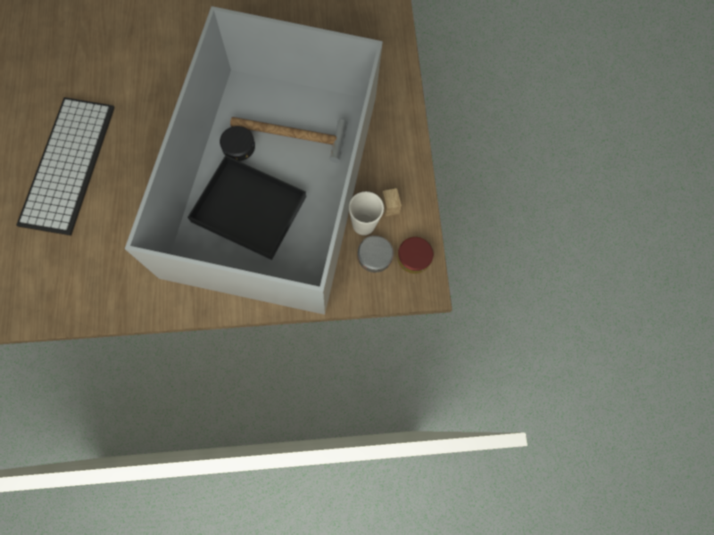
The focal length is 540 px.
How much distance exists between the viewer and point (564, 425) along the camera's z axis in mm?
2144

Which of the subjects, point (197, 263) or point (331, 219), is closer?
point (197, 263)

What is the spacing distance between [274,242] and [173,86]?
0.515 metres

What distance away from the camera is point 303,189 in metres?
1.357

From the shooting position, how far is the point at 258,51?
1348mm

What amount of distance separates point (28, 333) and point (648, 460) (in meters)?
2.165

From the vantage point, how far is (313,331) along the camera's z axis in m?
2.211

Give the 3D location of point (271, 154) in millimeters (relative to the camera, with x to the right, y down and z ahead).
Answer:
(-217, -287, 1381)

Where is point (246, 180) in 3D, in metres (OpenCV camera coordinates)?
(-0.275, -0.217, 1.355)

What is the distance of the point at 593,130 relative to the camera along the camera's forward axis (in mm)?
2533

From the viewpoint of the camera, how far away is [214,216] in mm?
1324

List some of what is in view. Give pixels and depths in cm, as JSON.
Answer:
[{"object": "hammer", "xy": [300, 134], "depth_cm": 137.5}, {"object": "block", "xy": [391, 201], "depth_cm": 130.7}, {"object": "can", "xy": [375, 253], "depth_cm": 128.3}, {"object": "keyboard", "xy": [66, 167], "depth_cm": 133.4}]

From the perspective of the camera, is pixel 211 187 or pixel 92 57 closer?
pixel 211 187

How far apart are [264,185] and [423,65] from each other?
1.558 meters

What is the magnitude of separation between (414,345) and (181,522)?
1093 mm

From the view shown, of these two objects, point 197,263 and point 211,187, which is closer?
point 197,263

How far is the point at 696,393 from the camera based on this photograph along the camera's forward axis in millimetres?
2201

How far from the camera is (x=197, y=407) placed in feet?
6.915
